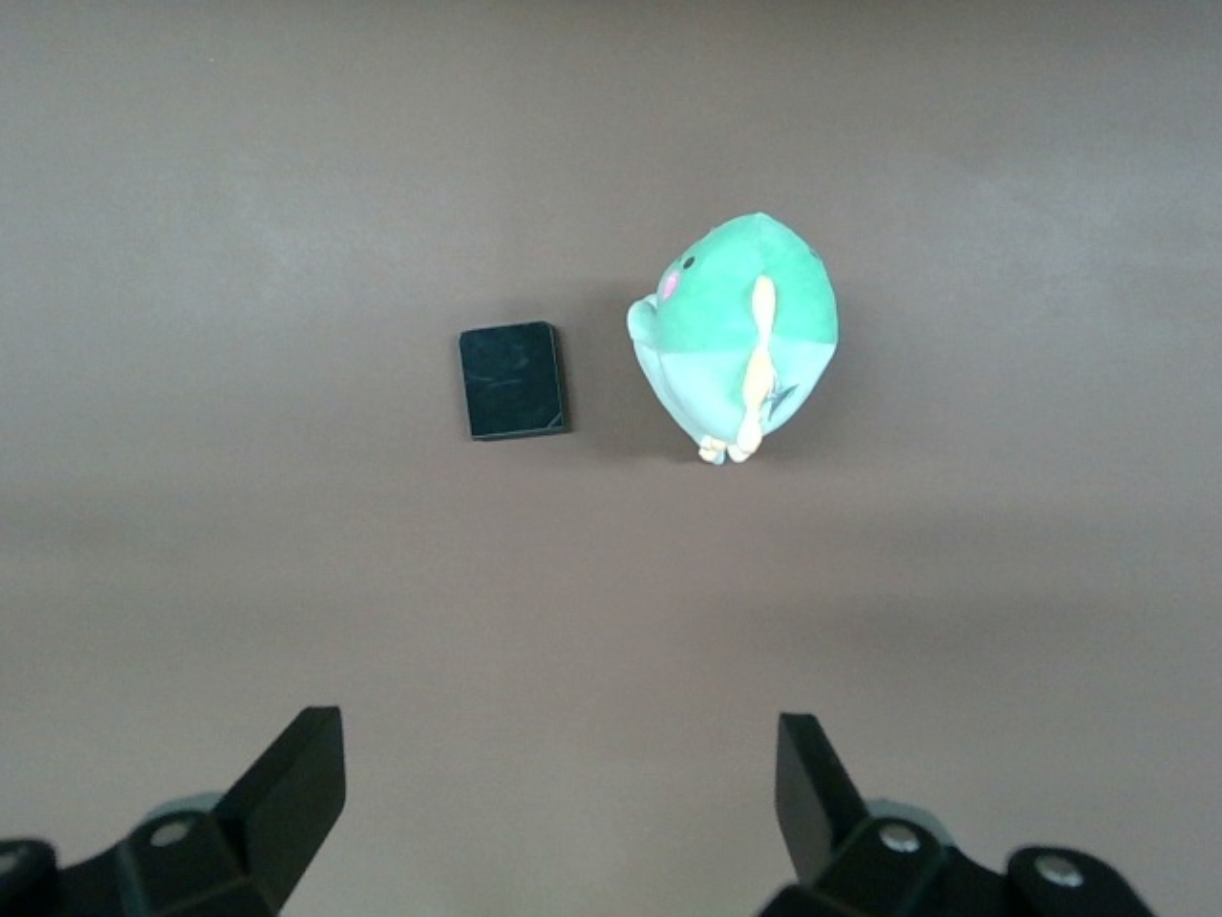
If the photo were rotated 90 degrees clockwise, would the plush dinosaur appear above or below the phone?
Options: above | below
=> below
In a left-right mirrored copy of the photo, which side of the phone is the plush dinosaur on, right or left?
Options: left | right
=> left
